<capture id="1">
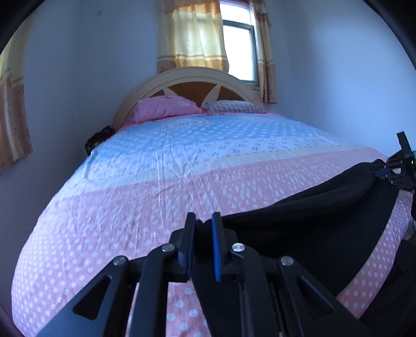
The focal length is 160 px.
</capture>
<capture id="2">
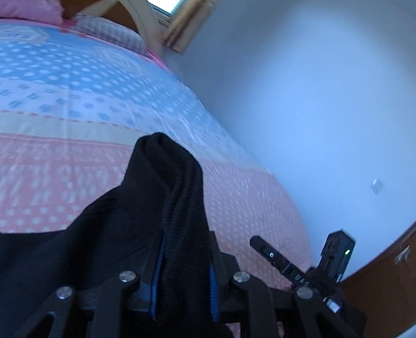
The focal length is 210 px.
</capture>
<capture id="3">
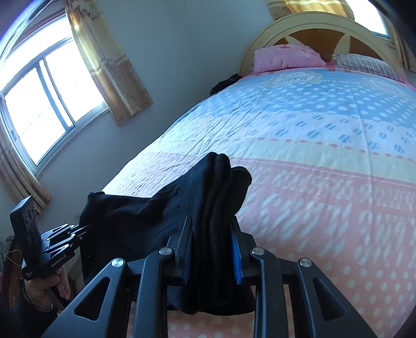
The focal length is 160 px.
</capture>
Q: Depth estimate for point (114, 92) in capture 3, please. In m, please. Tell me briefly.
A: About 0.95 meters.
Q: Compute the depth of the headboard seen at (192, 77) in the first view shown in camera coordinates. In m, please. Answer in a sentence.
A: The depth is 1.50 meters.
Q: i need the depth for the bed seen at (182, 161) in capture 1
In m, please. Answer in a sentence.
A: It's roughly 0.46 meters from the lens.
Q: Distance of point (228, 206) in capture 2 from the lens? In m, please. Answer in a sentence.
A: It's 0.49 meters away.
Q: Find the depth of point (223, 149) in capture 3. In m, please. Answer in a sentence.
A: The depth is 0.36 meters.
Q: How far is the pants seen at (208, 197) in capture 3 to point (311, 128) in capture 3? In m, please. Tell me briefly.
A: Straight line: 0.30 meters.
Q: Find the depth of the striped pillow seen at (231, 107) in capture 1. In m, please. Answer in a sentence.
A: The depth is 1.46 meters.
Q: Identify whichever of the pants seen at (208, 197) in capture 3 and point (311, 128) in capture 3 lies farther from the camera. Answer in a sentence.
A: Point (311, 128) in capture 3 sits farther back.
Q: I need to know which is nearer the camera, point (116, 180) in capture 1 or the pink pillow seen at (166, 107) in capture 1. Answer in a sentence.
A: That would be point (116, 180) in capture 1.
